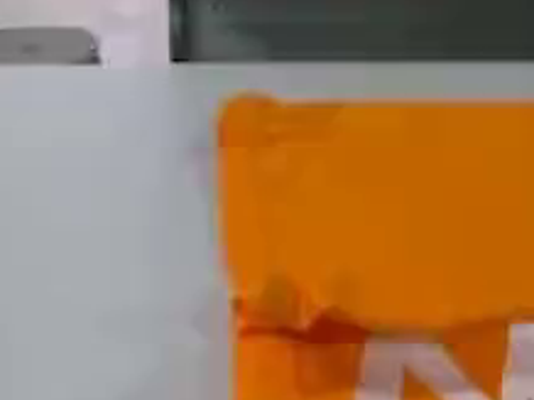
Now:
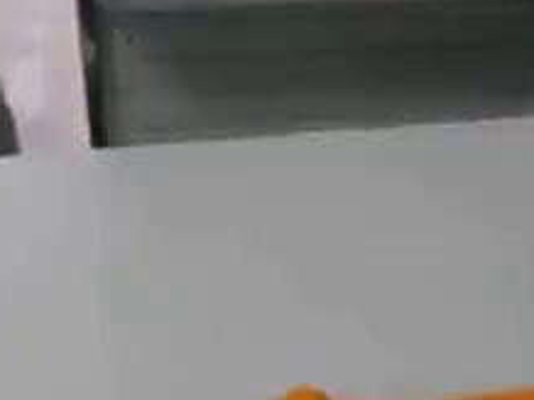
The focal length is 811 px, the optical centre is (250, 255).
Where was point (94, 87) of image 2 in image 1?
[178, 43]
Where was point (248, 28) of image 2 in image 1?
[326, 3]
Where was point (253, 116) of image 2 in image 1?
hidden
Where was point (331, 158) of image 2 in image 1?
[353, 82]
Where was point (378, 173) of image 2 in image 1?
[387, 94]
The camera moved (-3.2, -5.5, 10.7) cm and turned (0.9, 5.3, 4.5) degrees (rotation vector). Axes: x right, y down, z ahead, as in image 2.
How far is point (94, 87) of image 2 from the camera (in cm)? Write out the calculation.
In image 1: (178, 43)
Lens distortion: small
Corrected for the turn = (178, 43) rotated by (-0.9, -5.3, -4.5) degrees = (86, 63)
Disparity in y = 63 − 87 = -24 px
Pixels from centre = 63 − 255 = -192 px
Depth = (focal length × move down − pixels from centre × move ahead) / disparity = (811 × (-5.5) − (-192) × 10.7) / (-24) = (-4460.5 − (-2054.4)) / (-24) = -2406.1 / (-24) = 100.3 cm
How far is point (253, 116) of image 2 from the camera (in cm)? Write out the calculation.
In image 1: hidden, so can't triangulate
Estimated depth ≈ 152.5 cm
